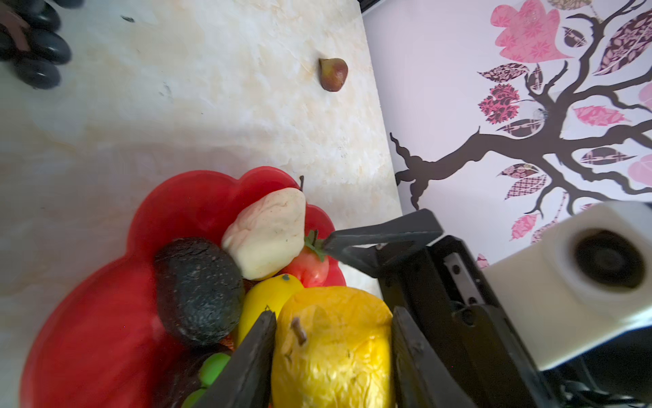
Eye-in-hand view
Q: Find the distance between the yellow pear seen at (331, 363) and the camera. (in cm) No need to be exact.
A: 7
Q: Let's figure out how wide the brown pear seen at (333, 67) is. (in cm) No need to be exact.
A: 5
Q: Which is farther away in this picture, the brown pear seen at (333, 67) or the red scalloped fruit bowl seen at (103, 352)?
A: brown pear
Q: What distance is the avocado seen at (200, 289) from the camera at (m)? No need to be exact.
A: 0.16
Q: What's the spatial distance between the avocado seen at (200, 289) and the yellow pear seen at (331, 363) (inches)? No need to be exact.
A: 5
